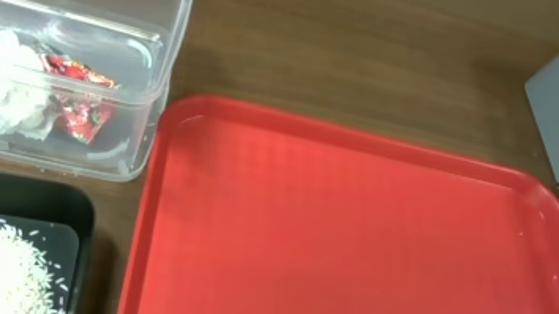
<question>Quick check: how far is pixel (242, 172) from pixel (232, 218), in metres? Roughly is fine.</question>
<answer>Roughly 0.05 m.</answer>
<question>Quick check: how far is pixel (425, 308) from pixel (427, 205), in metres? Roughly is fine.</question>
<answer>Roughly 0.11 m.</answer>
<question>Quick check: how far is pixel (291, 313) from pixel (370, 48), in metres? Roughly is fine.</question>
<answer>Roughly 0.35 m.</answer>
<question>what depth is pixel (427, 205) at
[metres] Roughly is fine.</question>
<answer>Roughly 0.49 m from the viewpoint.</answer>
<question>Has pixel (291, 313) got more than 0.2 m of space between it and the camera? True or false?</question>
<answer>true</answer>
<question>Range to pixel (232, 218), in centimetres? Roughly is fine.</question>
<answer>I'd estimate 41 cm.</answer>
